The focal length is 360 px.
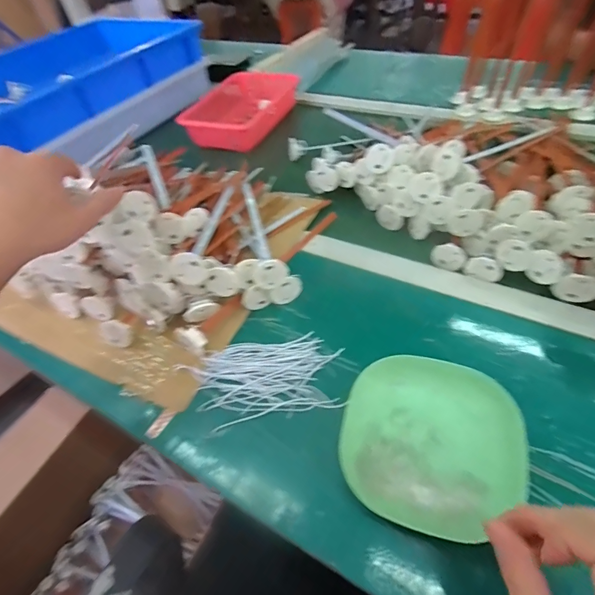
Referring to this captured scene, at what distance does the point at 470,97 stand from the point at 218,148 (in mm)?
511

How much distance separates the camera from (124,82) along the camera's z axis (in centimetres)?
79.1

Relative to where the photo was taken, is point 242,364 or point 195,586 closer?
point 242,364

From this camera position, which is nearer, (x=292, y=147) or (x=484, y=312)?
(x=484, y=312)

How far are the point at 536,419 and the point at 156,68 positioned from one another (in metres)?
0.989

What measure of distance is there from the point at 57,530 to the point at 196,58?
3.969 ft

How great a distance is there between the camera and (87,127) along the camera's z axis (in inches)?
27.84

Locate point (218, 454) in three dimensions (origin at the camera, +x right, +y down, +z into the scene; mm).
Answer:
(-76, 150, 348)

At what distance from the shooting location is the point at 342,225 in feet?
1.799

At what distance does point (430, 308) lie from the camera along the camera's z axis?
43.5cm

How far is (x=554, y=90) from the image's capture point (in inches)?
27.59

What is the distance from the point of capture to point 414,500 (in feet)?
0.976

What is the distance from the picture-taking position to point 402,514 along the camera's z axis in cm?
29.2

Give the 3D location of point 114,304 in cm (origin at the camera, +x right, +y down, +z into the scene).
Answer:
(-23.3, 0.9, 46.4)

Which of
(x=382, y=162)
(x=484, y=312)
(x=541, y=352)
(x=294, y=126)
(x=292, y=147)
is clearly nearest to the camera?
(x=541, y=352)

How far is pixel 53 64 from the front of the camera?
3.113ft

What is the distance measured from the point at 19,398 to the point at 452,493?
56.73 inches

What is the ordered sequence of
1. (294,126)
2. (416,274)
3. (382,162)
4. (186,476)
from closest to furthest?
1. (416,274)
2. (382,162)
3. (294,126)
4. (186,476)

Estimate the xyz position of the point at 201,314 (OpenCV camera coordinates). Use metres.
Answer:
(-0.110, 0.020, 0.414)

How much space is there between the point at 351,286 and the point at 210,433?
0.235m

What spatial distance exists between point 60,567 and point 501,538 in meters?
1.116

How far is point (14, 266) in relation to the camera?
288 millimetres
